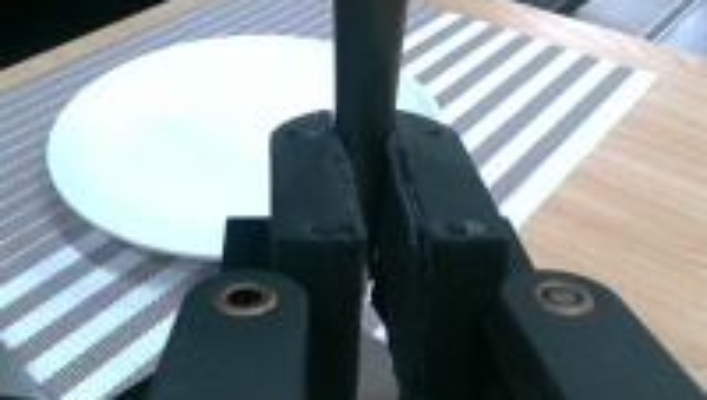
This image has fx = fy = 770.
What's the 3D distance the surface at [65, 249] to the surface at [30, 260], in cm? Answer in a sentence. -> Going straight from the surface at [65, 249] to the surface at [30, 260] covers 1.6 centimetres.
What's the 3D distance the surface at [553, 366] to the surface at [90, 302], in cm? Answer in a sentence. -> Going straight from the surface at [553, 366] to the surface at [90, 302] covers 28.3 centimetres.
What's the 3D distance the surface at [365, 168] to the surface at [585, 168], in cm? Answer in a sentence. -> Going straight from the surface at [365, 168] to the surface at [585, 168] covers 33.2 centimetres.
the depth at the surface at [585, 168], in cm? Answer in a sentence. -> From the viewpoint of this photo, the surface at [585, 168] is 40.0 centimetres away.
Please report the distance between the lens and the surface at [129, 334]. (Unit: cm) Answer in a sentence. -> The surface at [129, 334] sits 30.5 centimetres from the camera.
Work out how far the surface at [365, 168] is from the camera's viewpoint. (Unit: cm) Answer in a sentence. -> In camera coordinates, the surface at [365, 168] has a depth of 8.8 centimetres.
